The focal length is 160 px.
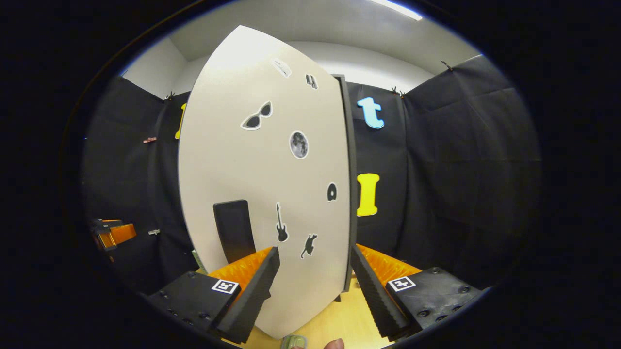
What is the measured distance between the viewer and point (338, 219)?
14.28 inches

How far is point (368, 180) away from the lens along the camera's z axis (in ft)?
3.26

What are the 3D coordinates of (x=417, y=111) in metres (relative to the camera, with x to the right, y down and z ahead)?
(0.806, -0.578, 0.880)

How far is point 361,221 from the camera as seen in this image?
1002 millimetres

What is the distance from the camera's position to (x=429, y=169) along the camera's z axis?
832 mm

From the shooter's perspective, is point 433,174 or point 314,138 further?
point 433,174

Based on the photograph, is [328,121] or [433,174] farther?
[433,174]

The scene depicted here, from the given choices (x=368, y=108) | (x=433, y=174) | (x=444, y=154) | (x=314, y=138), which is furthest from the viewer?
(x=368, y=108)

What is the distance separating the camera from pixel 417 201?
0.95 m

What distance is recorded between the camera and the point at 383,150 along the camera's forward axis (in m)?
1.00

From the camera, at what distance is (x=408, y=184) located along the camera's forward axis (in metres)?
1.04

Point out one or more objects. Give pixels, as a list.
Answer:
- cabinet door (271, 194)

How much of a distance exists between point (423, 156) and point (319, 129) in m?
0.96

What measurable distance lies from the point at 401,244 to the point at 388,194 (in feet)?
1.73

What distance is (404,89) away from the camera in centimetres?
105.2

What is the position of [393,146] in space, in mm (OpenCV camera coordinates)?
(605, -265, 1019)

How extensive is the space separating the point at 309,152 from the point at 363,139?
81.4cm

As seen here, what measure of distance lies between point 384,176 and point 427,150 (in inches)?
15.10
